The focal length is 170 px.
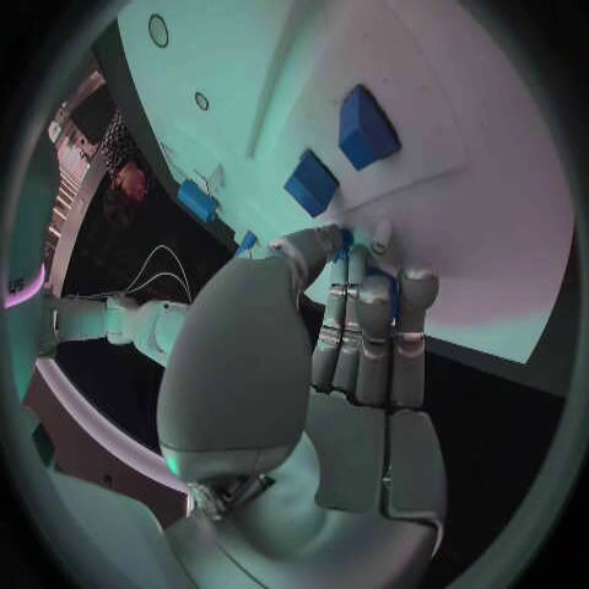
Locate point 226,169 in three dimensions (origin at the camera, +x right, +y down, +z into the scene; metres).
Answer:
(-0.070, -0.098, 0.137)

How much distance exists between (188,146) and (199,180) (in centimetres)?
3.2

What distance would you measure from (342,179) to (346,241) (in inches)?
1.91

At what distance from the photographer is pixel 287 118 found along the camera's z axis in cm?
6.6

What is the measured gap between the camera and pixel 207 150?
12.2 centimetres

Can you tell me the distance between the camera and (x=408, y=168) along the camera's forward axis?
51 mm

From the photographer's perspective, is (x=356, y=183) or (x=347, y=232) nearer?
(x=356, y=183)

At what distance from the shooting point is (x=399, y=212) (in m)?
0.078

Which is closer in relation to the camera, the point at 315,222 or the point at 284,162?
the point at 284,162

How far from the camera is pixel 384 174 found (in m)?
0.060

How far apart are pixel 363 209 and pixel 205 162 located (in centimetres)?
14.8

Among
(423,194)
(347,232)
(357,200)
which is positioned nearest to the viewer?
(423,194)

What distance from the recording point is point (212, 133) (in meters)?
0.095

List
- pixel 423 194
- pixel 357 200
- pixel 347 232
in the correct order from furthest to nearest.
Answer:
pixel 347 232 → pixel 357 200 → pixel 423 194

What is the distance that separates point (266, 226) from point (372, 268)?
5.01 inches

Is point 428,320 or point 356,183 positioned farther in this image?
point 428,320

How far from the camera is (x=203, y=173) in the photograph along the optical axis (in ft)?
0.428

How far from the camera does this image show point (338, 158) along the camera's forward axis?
2.70 inches

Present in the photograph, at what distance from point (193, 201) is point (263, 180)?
0.152m

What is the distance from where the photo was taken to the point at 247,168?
120 mm

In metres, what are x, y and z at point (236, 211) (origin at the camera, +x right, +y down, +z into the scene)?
(-0.086, -0.092, 0.212)

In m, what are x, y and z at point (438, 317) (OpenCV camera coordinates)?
(0.138, 0.018, 0.127)

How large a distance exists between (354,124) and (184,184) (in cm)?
25.4
